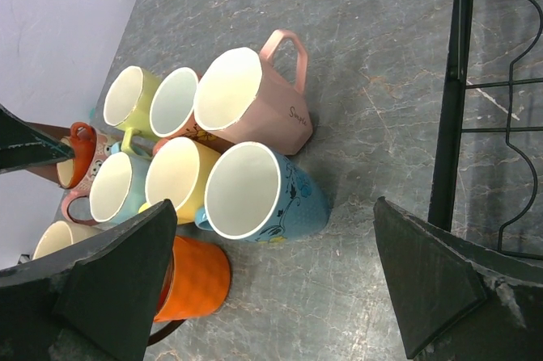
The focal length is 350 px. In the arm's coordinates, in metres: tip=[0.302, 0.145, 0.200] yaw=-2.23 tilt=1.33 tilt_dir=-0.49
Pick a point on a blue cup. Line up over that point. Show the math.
Blue cup: at (265, 189)
Spot straight below the gripper: (405, 257)
Error right in the picture ≈ -0.097 m
Error up in the picture ≈ 0.060 m
Picture right, in the arm's axes = (cos(yaw), sin(yaw)) = (cos(-2.23), sin(-2.23)) = (-0.612, -0.790)
Picture up, in the arm's axes = (-sin(yaw), cos(yaw)) = (0.790, -0.612)
Move = error right × picture right + error up × picture up = -0.097 × (-0.612, -0.790) + 0.060 × (0.790, -0.612) = (0.107, 0.040) m
Goal = tip + move = (0.302, 0.145) + (0.107, 0.040) = (0.409, 0.185) m
Distance to move = √(0.107² + 0.040²) = 0.114 m
Lined up to begin with (within 0.02 m)? 0.114 ≥ 0.02, so no
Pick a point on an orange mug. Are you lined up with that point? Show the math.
Orange mug: at (194, 292)
Spot straight below the gripper: (405, 257)
Error right in the picture ≈ -0.196 m
Error up in the picture ≈ -0.025 m
Picture right, in the arm's axes = (cos(yaw), sin(yaw)) = (cos(-2.23), sin(-2.23)) = (-0.612, -0.790)
Picture up, in the arm's axes = (-sin(yaw), cos(yaw)) = (0.790, -0.612)
Move = error right × picture right + error up × picture up = -0.196 × (-0.612, -0.790) + (-0.025) × (0.790, -0.612) = (0.100, 0.170) m
Goal = tip + move = (0.302, 0.145) + (0.100, 0.170) = (0.402, 0.315) m
Distance to move = √(0.100² + 0.170²) = 0.197 m
Lined up (within 0.02 m)? 0.197 ≥ 0.02, so no
